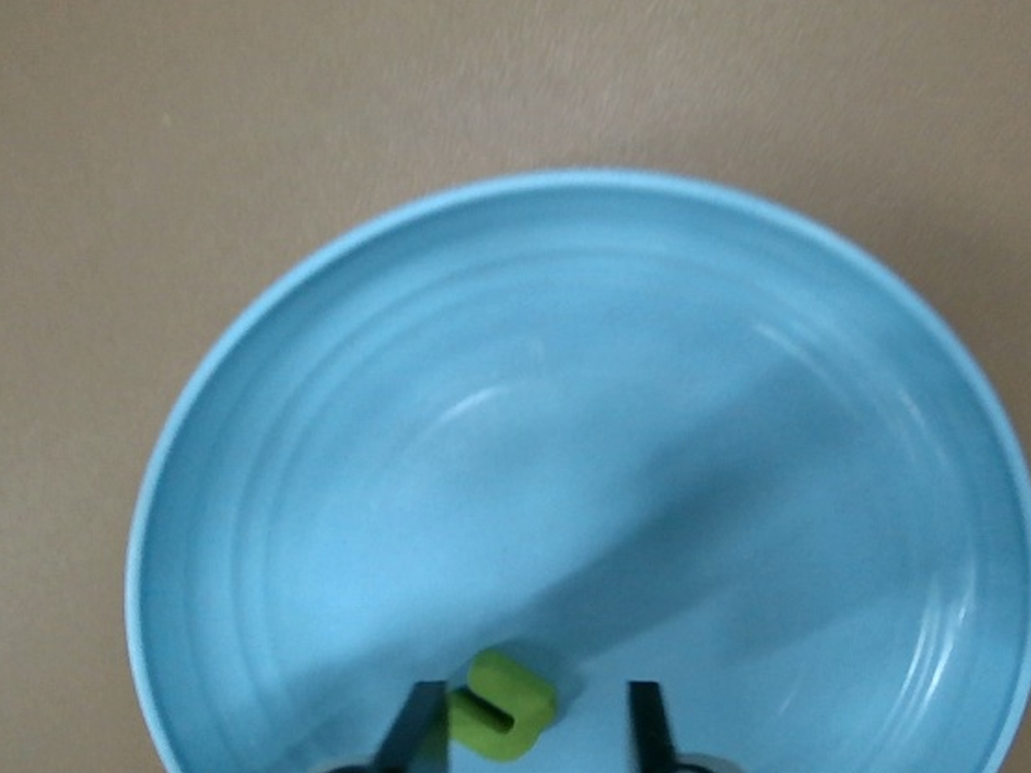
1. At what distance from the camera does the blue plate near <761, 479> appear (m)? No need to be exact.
The blue plate near <761, 479> sits 0.17 m from the camera.
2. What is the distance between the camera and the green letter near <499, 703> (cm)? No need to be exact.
The green letter near <499, 703> has a depth from the camera of 17 cm.
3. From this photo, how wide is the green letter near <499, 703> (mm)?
The physical width of the green letter near <499, 703> comes out to 21 mm.
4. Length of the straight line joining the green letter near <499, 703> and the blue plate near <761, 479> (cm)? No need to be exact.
distance from the green letter near <499, 703> to the blue plate near <761, 479> is roughly 8 cm
